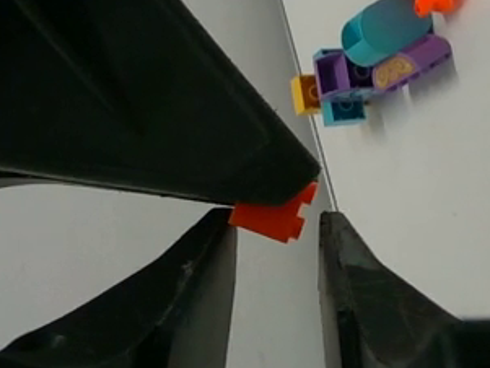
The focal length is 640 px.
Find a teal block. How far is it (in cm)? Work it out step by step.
Location: (386, 26)
Endpoints: (345, 54), (412, 10)
Size in the image = √((412 - 345)² + (54 - 10)²) = 80 px
True size ≈ 5.6 cm
Depth = focal length · true size / size in the image = 640 · 5.6 / 80 = 44.8 cm
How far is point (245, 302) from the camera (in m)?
0.647
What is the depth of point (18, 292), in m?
0.590
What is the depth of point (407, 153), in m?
0.509
